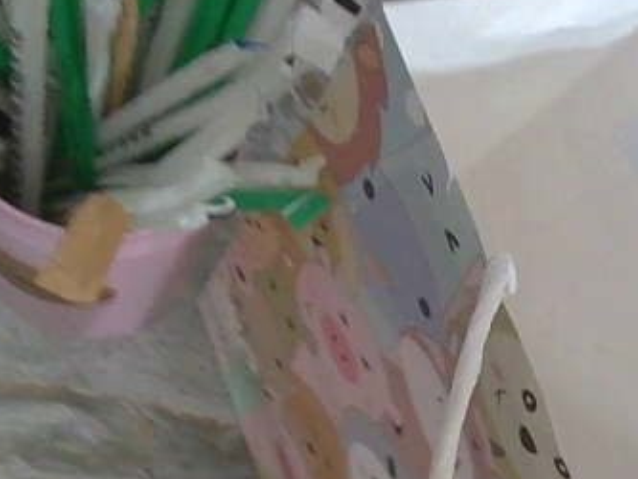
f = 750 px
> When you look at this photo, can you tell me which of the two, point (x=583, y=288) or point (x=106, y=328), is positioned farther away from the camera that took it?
Point (x=106, y=328).
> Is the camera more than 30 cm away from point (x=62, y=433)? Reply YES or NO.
YES.
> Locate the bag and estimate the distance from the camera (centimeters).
(x=591, y=294), 29.0 cm
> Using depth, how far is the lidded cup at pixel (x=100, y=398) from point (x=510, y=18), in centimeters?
There isn't a lidded cup in this view.
